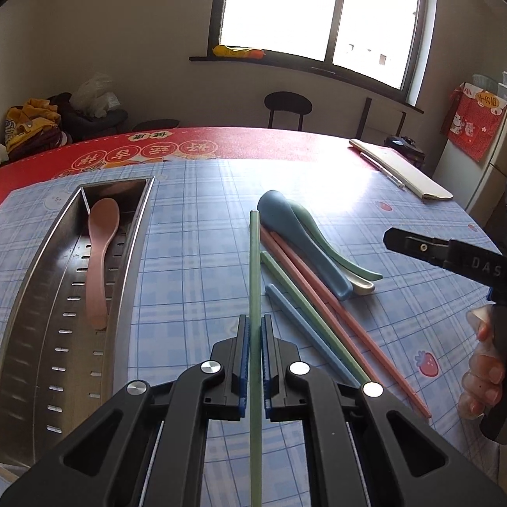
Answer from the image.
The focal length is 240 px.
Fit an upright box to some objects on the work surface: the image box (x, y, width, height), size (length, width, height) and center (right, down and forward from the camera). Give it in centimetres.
white spoon: [338, 265, 37, 31]; [3.5, 1.6, 1.7]; [9.0, 2.6, 19.9] cm

